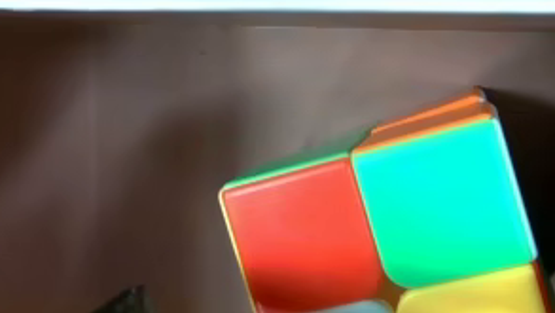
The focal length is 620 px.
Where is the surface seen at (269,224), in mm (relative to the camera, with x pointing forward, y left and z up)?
(111, 1, -12)

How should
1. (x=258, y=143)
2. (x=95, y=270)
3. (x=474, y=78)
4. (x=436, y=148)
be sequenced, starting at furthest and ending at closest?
(x=95, y=270), (x=258, y=143), (x=474, y=78), (x=436, y=148)

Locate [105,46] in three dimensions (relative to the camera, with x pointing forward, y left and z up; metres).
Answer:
(0.174, 0.046, 0.030)

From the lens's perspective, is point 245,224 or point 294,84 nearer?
point 245,224

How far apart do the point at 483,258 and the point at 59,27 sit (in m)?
0.127

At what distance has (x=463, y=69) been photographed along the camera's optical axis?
5.58 inches

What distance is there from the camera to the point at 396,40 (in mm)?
146

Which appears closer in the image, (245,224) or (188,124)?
(245,224)

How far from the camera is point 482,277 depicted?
100 millimetres

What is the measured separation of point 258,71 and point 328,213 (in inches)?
2.49

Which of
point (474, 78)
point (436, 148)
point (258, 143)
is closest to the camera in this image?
point (436, 148)

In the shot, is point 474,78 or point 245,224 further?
point 474,78

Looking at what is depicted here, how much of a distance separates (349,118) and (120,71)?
6.5 cm

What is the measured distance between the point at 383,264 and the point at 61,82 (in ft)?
0.358

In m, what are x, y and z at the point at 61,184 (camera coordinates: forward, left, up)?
(0.179, 0.058, -0.007)

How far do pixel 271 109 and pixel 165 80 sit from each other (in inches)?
1.21

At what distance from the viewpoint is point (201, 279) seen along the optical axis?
0.581 feet

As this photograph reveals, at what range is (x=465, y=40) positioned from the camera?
0.140 meters

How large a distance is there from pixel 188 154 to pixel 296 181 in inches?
2.68

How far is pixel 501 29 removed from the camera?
0.136 m

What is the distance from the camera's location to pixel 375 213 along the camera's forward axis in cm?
10.4

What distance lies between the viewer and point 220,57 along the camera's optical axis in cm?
16.3

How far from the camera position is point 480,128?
9.6 centimetres
